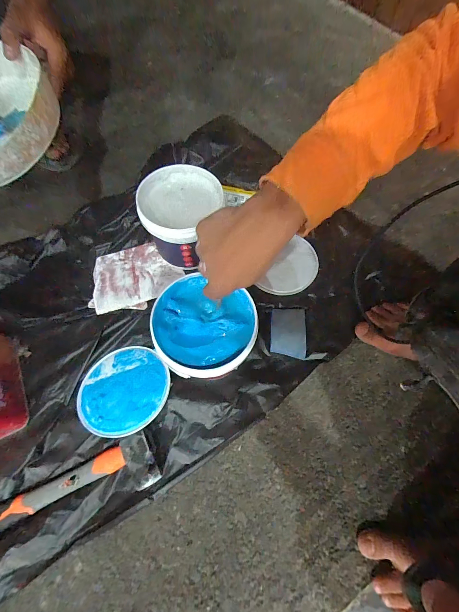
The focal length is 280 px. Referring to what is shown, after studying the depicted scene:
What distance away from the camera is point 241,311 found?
404 millimetres

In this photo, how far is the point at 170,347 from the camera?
37.7cm

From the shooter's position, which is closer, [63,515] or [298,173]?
[298,173]

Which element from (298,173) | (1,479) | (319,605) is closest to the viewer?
(298,173)

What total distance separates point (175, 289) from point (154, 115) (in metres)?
0.711

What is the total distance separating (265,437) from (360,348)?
0.225 m

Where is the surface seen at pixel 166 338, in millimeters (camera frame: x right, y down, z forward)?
(-86, 45, 382)

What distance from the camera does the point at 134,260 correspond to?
55.8 cm

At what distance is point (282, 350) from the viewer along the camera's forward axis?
1.573 ft

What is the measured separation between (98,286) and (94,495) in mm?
336

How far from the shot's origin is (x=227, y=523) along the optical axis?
39.3cm

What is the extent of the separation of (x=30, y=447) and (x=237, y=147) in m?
0.680

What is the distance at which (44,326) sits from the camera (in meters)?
0.485

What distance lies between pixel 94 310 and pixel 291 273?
1.226ft

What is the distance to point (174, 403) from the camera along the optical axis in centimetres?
43.7

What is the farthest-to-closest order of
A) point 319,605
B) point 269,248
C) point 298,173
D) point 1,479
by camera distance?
point 1,479, point 319,605, point 269,248, point 298,173

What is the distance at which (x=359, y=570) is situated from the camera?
1.222 feet

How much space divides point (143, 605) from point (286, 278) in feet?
1.712

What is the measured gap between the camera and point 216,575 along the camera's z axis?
37.2 cm

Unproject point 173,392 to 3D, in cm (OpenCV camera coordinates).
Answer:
(-8.9, 13.8, 44.1)

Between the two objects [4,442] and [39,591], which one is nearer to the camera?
[39,591]

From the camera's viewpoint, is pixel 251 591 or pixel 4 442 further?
pixel 4 442

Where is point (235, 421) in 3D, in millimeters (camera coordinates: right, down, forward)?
(9, 183, 440)
